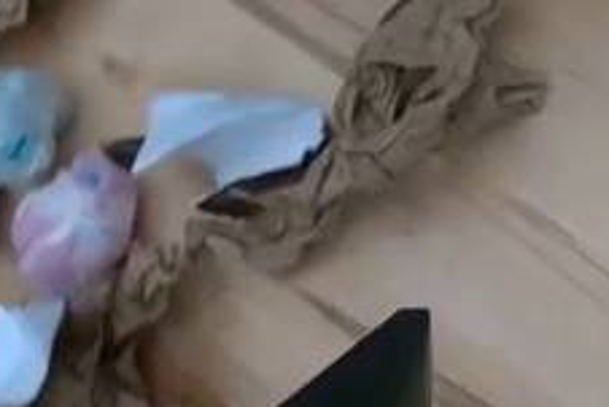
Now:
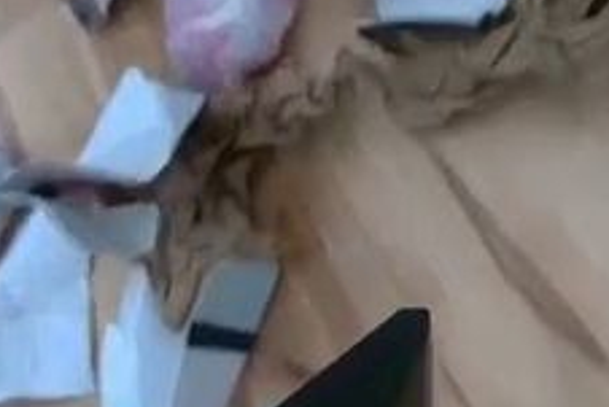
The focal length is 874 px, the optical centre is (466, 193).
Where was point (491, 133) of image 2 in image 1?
[351, 257]
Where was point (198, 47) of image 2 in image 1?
[51, 261]
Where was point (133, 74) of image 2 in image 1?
out of view
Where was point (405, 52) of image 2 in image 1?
[252, 212]
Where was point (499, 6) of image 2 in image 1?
[318, 140]
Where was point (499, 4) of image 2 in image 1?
[318, 138]
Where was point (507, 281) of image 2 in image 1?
hidden
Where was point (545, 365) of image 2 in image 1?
out of view
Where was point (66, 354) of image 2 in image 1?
out of view
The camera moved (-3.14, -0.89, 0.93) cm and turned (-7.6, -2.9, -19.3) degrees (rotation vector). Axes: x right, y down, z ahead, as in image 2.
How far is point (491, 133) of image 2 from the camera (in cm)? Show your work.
Same point in image 1: (351, 257)
Lens distortion: small
Corrected for the turn = (351, 257) rotated by (7.6, 2.9, 19.3) degrees = (400, 109)
Disparity in x = 400 − 491 = -91 px
Pixels from centre = 400 − 466 = -66 px
Depth = (focal length × move right − pixels from centre × move ahead) / disparity = (874 × (-3.14) − (-66) × 0.93) / (-91) = (-2744.36 − (-61.38)) / (-91) = -2682.98 / (-91) = 29.5 cm
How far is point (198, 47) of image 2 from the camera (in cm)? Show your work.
Same point in image 1: (51, 261)
Lens distortion: small
Corrected for the turn = (51, 261) rotated by (7.6, 2.9, 19.3) degrees = (120, 15)
Disparity in x = 120 − 198 = -78 px
Pixels from centre = 120 − 466 = -346 px
Depth = (focal length × move right − pixels from centre × move ahead) / disparity = (874 × (-3.14) − (-346) × 0.93) / (-78) = (-2744.36 − (-321.78)) / (-78) = -2422.58 / (-78) = 31.1 cm
